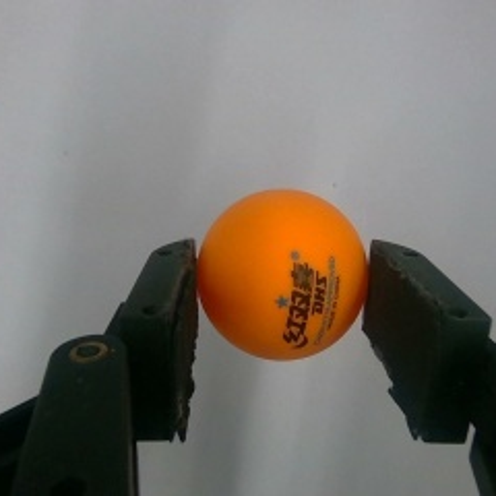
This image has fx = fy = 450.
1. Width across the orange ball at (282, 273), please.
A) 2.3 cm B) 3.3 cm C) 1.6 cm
B)
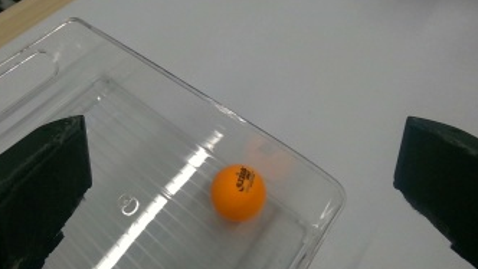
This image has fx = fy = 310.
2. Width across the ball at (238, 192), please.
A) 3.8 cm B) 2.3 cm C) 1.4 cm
A)
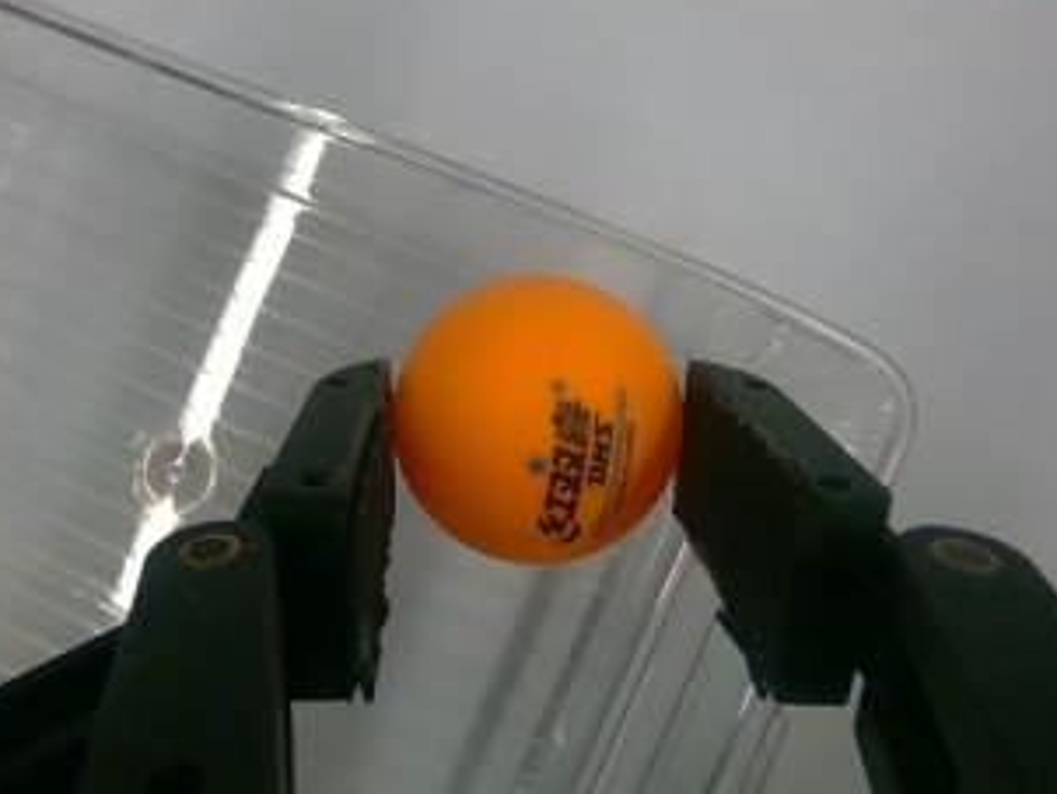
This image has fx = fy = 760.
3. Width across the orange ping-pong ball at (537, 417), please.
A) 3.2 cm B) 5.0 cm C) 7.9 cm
A)
